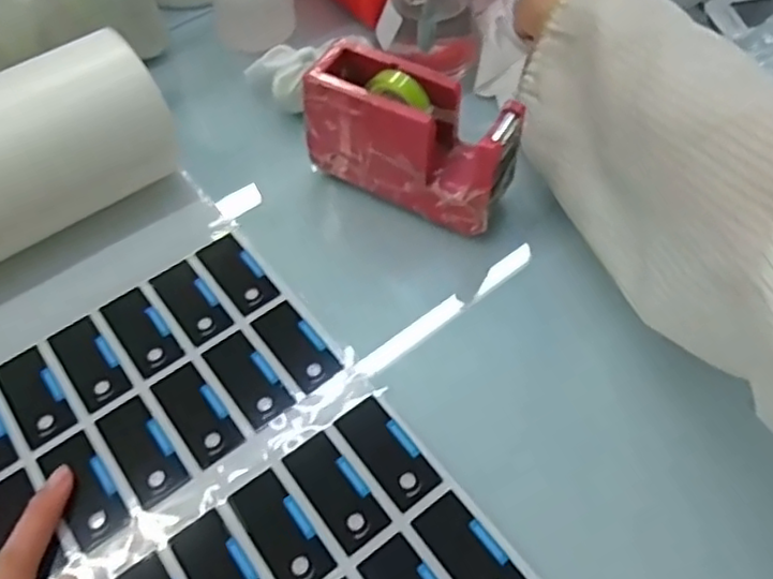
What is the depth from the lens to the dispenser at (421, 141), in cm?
43.2
